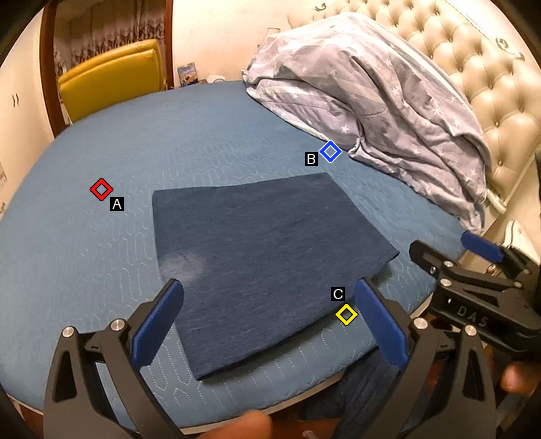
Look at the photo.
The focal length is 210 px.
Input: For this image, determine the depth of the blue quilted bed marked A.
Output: The blue quilted bed marked A sits about 39.4 centimetres away.
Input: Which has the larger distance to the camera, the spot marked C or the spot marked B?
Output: It's the spot marked B.
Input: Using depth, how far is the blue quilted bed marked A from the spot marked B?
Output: approx 63.7 centimetres
